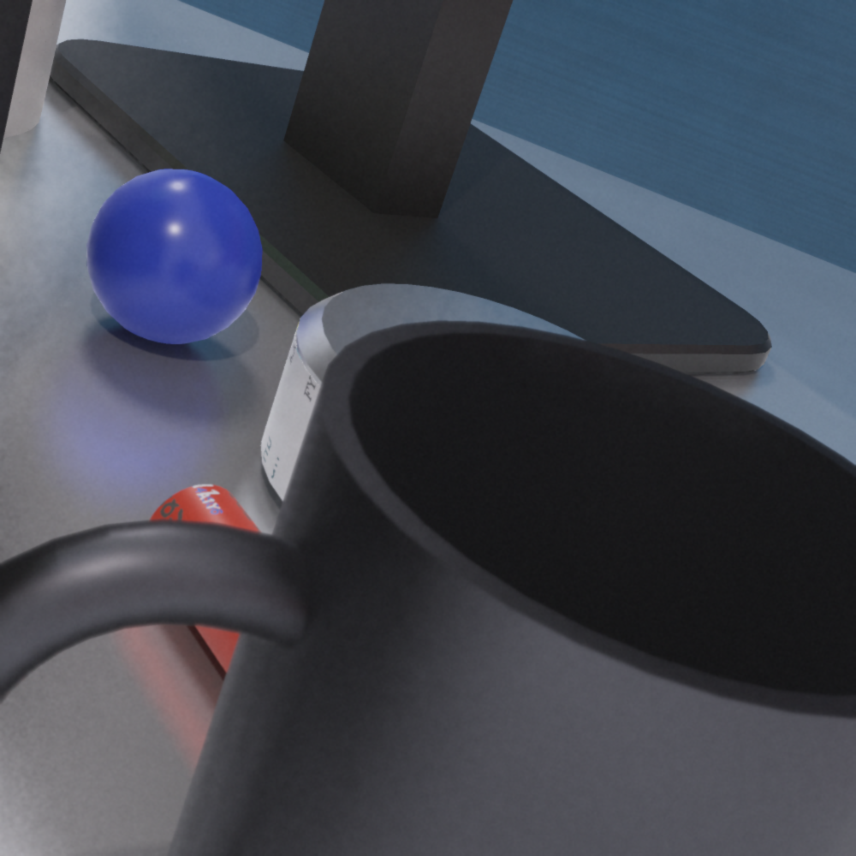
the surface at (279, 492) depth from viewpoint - 0.301 m
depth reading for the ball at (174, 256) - 0.330 m
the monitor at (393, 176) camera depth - 0.453 m
